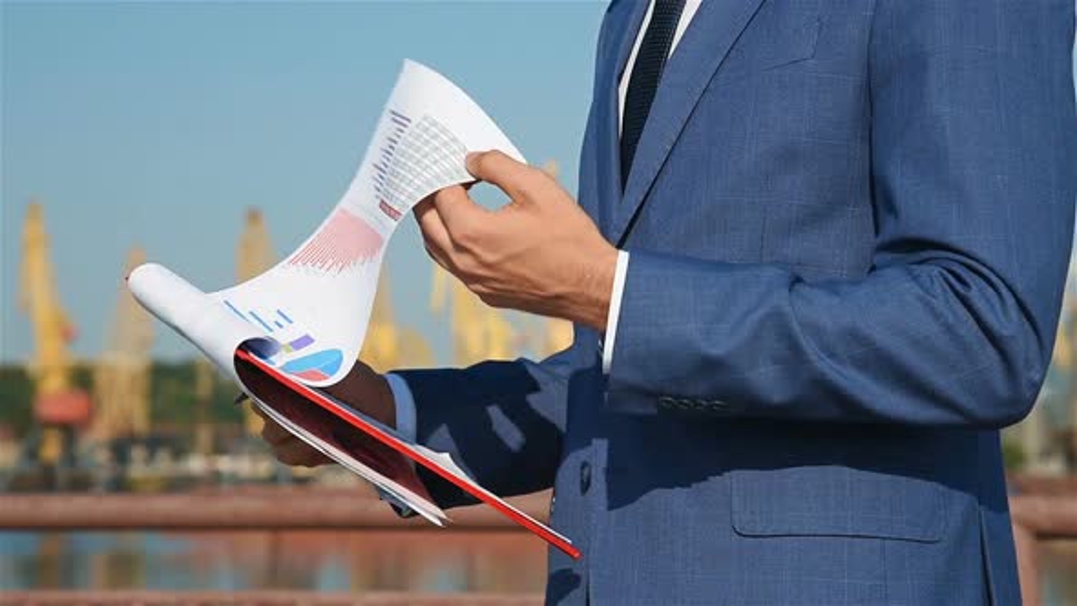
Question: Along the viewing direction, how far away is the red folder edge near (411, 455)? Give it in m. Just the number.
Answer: 1.645

